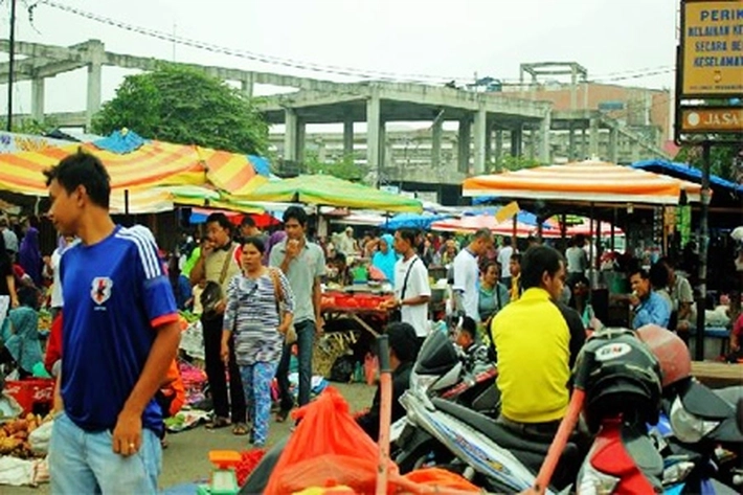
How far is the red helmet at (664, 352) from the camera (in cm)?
452.3
